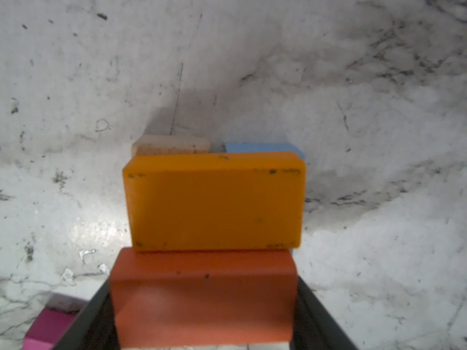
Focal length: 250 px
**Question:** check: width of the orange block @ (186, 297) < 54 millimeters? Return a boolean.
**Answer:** True

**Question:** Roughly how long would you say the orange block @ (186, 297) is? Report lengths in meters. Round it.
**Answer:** 0.06 meters or so.

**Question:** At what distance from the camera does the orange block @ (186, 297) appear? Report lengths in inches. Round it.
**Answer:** Its depth is about 3 inches.

